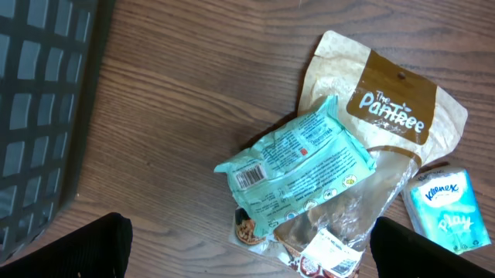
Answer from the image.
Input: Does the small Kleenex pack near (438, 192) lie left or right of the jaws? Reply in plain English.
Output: For the small Kleenex pack near (438, 192), it's right.
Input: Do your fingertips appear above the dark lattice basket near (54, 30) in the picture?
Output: No.
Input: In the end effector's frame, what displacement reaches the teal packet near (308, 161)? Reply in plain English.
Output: In the end effector's own frame, reaching the teal packet near (308, 161) takes a move of 5.1 cm right, 3.8 cm down and 11.4 cm forward.
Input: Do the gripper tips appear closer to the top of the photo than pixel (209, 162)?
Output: No.
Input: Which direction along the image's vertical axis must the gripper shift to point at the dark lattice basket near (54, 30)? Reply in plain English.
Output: I'd say up.
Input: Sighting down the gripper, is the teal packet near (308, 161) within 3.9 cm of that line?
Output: No
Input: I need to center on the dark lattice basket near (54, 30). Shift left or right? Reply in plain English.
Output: Left, as far as I can tell.
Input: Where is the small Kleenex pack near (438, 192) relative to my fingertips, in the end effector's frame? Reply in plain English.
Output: It's 17.0 cm right, 6.7 cm down and 10.7 cm forward in the gripper's frame.
